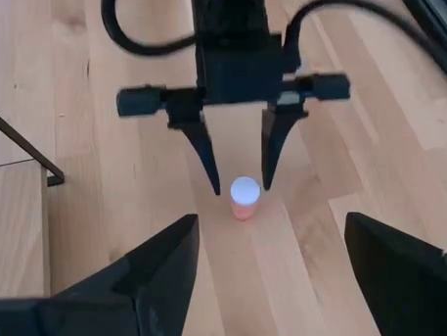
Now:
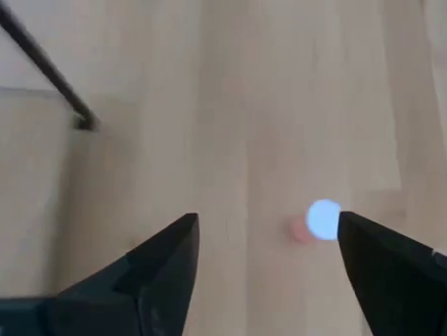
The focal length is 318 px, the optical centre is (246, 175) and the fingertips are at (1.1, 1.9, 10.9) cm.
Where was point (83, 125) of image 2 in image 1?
[55, 182]
